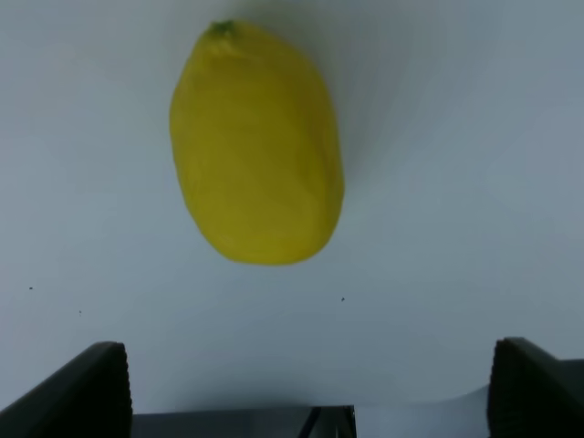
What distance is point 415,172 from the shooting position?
24.1cm

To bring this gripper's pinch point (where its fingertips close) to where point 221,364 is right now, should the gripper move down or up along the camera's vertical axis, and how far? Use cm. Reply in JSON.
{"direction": "down", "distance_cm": 4.8}

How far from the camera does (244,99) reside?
0.581 feet

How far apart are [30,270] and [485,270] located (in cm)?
22.4

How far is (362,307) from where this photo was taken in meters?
0.279

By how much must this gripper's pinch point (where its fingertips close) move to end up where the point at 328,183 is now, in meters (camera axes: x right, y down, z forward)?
(0.008, -0.044, 0.067)

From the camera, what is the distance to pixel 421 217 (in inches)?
9.91

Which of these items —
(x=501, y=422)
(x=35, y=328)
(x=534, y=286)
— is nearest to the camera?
(x=501, y=422)

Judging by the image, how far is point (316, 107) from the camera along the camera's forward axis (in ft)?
0.623

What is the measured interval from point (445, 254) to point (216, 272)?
11.1cm

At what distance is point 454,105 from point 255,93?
3.61 inches

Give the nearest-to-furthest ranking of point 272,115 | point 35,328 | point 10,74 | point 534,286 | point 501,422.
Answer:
point 501,422, point 272,115, point 10,74, point 534,286, point 35,328

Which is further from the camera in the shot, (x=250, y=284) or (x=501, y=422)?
(x=250, y=284)

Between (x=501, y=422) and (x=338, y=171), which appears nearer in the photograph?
(x=501, y=422)

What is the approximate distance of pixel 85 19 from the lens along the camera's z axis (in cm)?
22.1

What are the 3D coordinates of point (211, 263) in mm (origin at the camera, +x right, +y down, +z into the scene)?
(-42, 20, 272)

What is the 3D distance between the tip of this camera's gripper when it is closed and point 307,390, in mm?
197

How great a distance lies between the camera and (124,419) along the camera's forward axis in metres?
0.118

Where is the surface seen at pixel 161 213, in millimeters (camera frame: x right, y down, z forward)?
(-64, -5, 260)

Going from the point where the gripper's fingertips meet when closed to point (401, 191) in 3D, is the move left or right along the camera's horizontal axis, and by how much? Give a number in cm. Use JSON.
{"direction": "right", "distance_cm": 4.3}

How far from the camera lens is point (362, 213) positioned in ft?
0.828

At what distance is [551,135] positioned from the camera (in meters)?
0.230

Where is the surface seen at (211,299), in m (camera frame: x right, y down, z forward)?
(-0.044, 0.039, 0.283)

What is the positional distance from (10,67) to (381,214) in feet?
0.558

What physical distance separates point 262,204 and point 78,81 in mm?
105

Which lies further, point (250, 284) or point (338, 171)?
point (250, 284)

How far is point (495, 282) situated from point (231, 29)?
0.555ft
